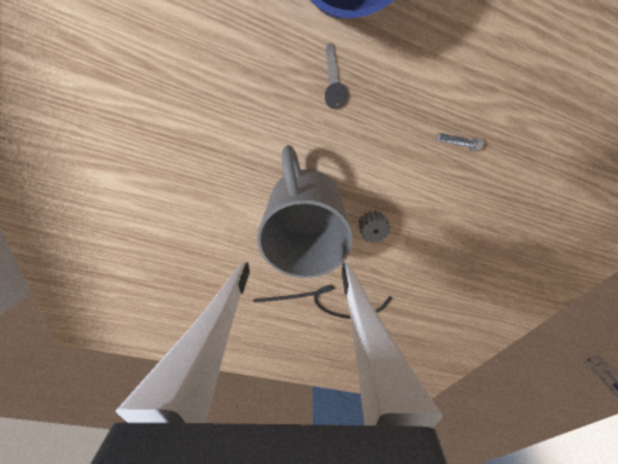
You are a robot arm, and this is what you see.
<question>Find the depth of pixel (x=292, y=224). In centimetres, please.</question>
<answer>Close to 29.5 cm.</answer>
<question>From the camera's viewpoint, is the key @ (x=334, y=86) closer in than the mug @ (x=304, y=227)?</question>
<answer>Yep</answer>
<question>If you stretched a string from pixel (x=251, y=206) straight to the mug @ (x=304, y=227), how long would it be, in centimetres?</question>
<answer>The distance is about 7.3 cm.</answer>
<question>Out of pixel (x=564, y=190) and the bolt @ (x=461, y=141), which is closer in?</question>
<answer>The closer one is the bolt @ (x=461, y=141).</answer>
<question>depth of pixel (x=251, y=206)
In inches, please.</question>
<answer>It's about 11.2 in away.</answer>
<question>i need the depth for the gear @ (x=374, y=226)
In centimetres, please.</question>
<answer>About 27.5 cm from the camera.</answer>
